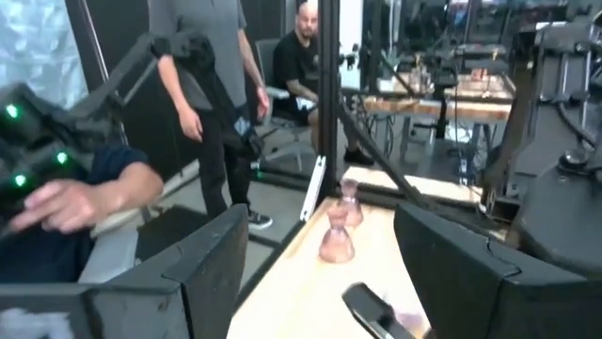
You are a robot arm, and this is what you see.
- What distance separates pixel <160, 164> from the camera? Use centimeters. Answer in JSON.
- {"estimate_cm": 256.6}
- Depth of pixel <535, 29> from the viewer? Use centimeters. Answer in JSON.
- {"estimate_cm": 32.5}
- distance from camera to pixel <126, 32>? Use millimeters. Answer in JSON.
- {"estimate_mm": 2036}
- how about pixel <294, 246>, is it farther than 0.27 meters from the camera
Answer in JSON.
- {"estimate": true}
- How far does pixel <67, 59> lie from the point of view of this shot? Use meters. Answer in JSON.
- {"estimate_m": 1.758}
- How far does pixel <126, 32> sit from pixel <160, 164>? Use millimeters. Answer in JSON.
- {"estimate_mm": 1025}
